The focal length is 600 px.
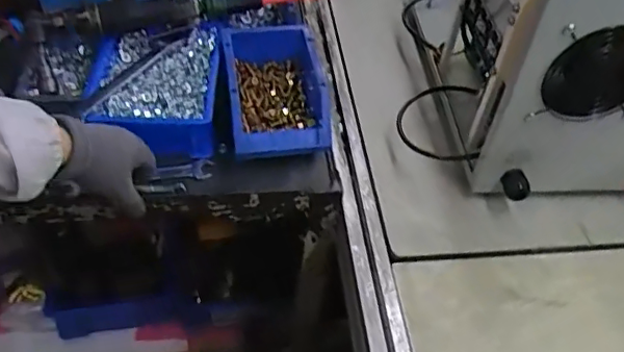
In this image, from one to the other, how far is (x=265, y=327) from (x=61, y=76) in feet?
1.532

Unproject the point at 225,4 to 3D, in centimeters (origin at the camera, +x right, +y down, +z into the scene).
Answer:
(-10.5, -20.7, 72.3)

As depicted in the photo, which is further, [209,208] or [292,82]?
[292,82]

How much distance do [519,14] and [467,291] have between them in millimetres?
280

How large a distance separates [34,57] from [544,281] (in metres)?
0.649

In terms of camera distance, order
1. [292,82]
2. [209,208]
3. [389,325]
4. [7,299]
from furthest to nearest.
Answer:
[7,299] > [292,82] > [209,208] > [389,325]

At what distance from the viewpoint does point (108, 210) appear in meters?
0.648

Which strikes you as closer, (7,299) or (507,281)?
(507,281)

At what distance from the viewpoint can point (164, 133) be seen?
66.6cm

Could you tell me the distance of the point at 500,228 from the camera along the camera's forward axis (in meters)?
0.660

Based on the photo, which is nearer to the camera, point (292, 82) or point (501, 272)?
point (501, 272)

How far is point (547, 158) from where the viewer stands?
2.113ft

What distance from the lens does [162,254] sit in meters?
0.931

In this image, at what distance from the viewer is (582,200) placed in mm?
694

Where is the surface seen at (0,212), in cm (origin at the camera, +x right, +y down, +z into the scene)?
(-32.6, 3.9, 62.5)

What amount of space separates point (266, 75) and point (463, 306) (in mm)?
355

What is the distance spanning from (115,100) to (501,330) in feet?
1.568

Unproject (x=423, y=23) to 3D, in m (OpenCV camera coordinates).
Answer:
(0.172, -0.234, 0.916)

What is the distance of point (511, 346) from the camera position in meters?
0.577

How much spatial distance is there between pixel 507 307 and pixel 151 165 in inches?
15.49

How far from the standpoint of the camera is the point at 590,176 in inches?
26.50

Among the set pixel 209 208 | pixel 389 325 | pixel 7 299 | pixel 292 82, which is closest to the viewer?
pixel 389 325

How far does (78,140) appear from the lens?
567 mm
